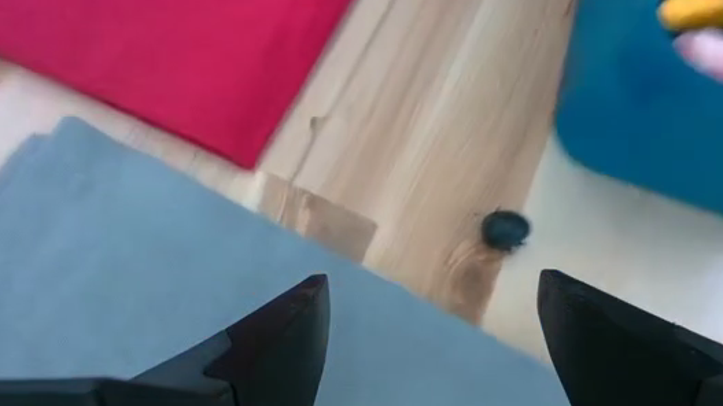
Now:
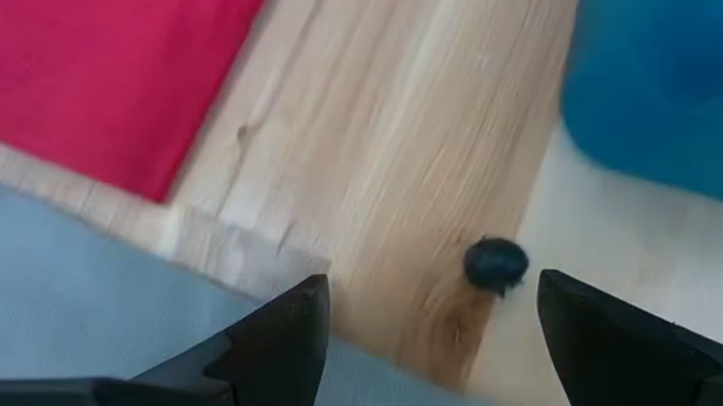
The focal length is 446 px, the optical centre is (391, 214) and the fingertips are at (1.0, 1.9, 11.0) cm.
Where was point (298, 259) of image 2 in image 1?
[352, 220]
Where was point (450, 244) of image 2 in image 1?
[470, 215]
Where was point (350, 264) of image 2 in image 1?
[393, 227]
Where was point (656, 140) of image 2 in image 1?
[624, 143]
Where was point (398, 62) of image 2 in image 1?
[433, 81]
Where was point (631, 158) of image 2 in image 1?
[607, 159]
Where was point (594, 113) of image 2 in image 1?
[580, 124]
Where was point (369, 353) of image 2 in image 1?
[409, 293]
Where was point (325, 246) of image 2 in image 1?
[374, 211]
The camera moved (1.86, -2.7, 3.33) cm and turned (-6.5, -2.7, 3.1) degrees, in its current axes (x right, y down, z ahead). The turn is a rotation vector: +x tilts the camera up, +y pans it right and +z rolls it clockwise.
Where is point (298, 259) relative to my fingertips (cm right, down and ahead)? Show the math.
Same point in image 1: (352, 220)
Lens distortion: small
Corrected for the turn = (352, 220) rotated by (6.5, 2.7, -3.1) degrees = (372, 171)
Shift in y = 171 - 259 = -88 px
Pixels from centre = 171 - 214 = -43 px
Depth = (focal length · move down - pixels from centre · move ahead) / shift = (446 · (-2.7) - (-43) · 3.33) / (-88) = (-1204.2 - (-143.19)) / (-88) = -1061.01 / (-88) = 12.1 cm
Right of the camera = (x - centre x) · depth / focal length = (298 - 391) · 12.1 / 446 = -2.5 cm
Down from the camera = (y - centre y) · depth / focal length = (259 - 214) · 12.1 / 446 = 1.2 cm
Offset = (right, down, depth) - fingertips = (-2.5, 1.2, 12.1) - (1.0, 1.9, 11.0) = (-3.5, -0.7, 1.1) cm
Would closing now pinch that exact spot? maybe
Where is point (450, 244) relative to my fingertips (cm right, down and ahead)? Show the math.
Same point in image 1: (470, 215)
Lens distortion: small
Corrected for the turn = (470, 215) rotated by (6.5, 2.7, -3.1) degrees = (491, 159)
Shift in y = 159 - 244 = -85 px
Pixels from centre = 159 - 214 = -55 px
Depth = (focal length · move down - pixels from centre · move ahead) / shift = (446 · (-2.7) - (-55) · 3.33) / (-85) = (-1204.2 - (-183.15)) / (-85) = -1021.05 / (-85) = 12.0 cm
Right of the camera = (x - centre x) · depth / focal length = (450 - 391) · 12.0 / 446 = 1.6 cm
Down from the camera = (y - centre y) · depth / focal length = (244 - 214) · 12.0 / 446 = 0.8 cm
Offset = (right, down, depth) - fingertips = (1.6, 0.8, 12.0) - (1.0, 1.9, 11.0) = (0.6, -1.1, 1.0) cm
Would closing now pinch that exact spot? maybe
